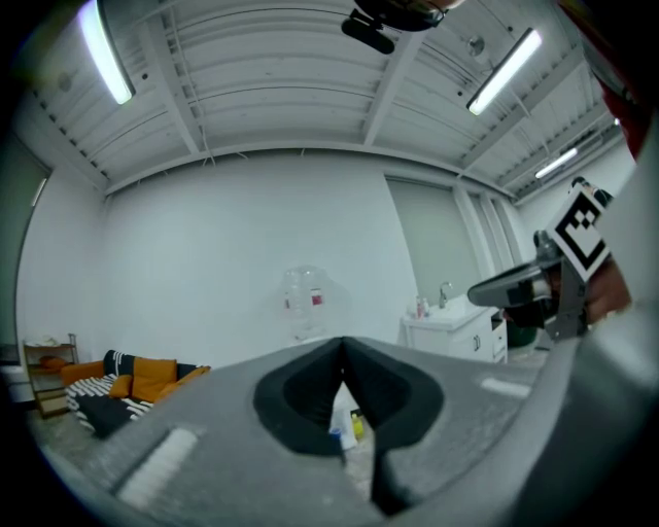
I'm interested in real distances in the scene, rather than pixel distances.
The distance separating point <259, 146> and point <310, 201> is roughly 0.93 m.
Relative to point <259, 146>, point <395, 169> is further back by 0.55 m.
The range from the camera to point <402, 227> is 1.85 m.
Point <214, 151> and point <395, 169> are 2.39 m apart.
